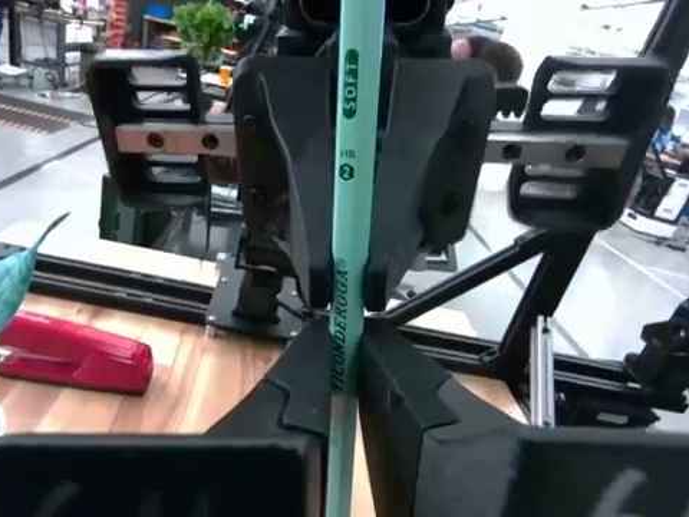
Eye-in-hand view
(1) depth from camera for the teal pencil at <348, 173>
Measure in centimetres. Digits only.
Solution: 8.8
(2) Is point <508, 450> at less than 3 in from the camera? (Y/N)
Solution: Y
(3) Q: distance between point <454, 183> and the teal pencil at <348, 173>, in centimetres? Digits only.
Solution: 7.2
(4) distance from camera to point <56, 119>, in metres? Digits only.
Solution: 4.381
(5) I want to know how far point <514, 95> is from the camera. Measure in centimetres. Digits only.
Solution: 17.4
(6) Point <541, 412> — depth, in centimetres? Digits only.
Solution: 60.5
